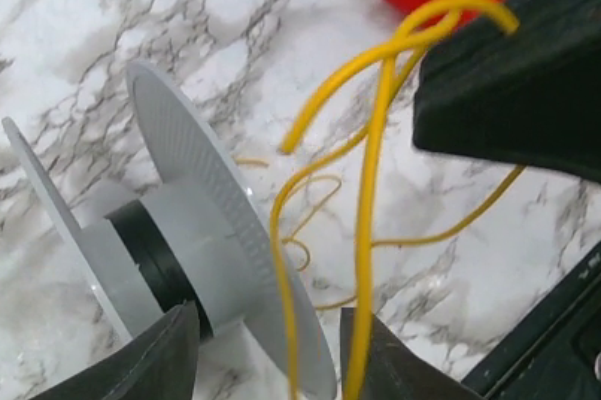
1. Is the grey spool located at (193, 242) on the left or right of the gripper as seen in the photo?
left
2. How far does the hand need to go straight ahead to be even with the grey spool located at (193, 242), in inches?
3.6 in
